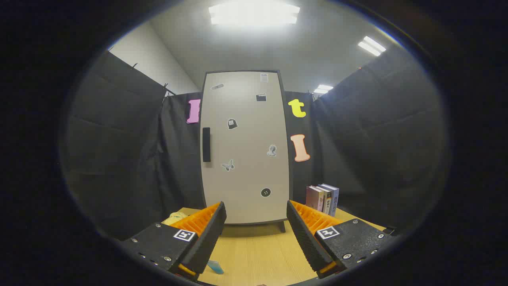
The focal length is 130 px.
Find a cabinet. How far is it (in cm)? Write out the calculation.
Pixel: (246, 151)
Edge pixels: (201, 149), (287, 145)
Size in the image = √((287 - 201)² + (149 - 145)²) = 86 px
Actual size ≈ 33.8 cm
Depth = focal length × actual size / size in the image = 130 × 33.8 / 86 = 51.1 cm
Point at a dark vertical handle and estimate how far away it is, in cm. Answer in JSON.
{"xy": [206, 144], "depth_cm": 47.1}
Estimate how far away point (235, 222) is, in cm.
44.8
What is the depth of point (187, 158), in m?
1.180
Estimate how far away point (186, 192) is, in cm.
109.4
